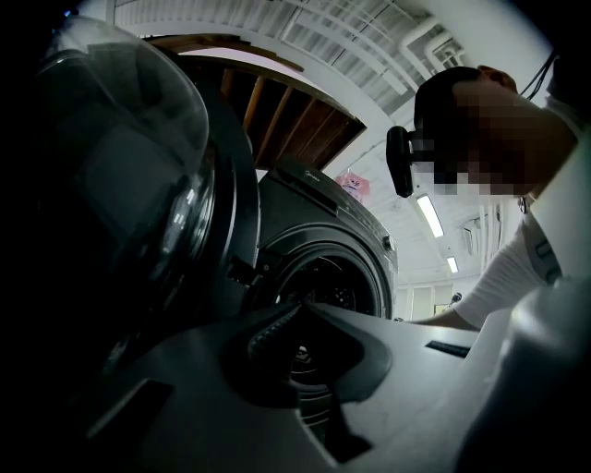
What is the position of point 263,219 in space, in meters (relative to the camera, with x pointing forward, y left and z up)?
(0.264, 0.067, 0.030)

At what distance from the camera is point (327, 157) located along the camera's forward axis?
6.554ft

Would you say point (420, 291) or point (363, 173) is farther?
point (420, 291)

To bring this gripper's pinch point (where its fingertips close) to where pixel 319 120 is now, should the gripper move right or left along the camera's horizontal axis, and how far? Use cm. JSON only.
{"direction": "right", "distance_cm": 22.6}

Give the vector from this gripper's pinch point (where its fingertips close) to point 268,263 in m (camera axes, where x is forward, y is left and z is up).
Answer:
(0.136, 0.062, 0.000)

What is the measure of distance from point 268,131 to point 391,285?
5.674 feet

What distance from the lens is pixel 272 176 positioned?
303mm

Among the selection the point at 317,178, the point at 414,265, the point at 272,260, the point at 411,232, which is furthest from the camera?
the point at 414,265

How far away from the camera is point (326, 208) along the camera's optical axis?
33.6cm

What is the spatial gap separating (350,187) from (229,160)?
47.3cm

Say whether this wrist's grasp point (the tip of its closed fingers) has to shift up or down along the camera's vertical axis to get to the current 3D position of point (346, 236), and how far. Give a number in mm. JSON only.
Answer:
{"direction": "up", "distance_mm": 47}

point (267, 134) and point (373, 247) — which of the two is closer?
point (373, 247)

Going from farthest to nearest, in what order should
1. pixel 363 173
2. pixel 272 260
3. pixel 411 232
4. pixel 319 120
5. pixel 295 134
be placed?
pixel 411 232 → pixel 363 173 → pixel 295 134 → pixel 319 120 → pixel 272 260

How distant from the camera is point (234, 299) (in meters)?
0.156

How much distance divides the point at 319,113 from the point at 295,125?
29.9 centimetres

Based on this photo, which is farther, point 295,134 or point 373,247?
point 295,134

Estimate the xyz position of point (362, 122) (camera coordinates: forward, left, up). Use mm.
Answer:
(1240, -729, 1278)

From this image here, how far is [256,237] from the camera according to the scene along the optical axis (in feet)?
0.604

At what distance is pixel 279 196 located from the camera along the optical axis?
0.295 m

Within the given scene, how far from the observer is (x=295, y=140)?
5.329ft

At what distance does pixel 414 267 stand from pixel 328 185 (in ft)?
16.630

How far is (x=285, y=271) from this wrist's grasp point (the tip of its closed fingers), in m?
0.154

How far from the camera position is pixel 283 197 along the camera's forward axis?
0.981 feet

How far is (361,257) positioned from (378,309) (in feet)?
0.585

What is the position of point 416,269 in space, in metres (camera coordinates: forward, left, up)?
(3.694, -3.915, -1.149)

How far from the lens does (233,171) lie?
158 millimetres

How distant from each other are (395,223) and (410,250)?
127.3cm
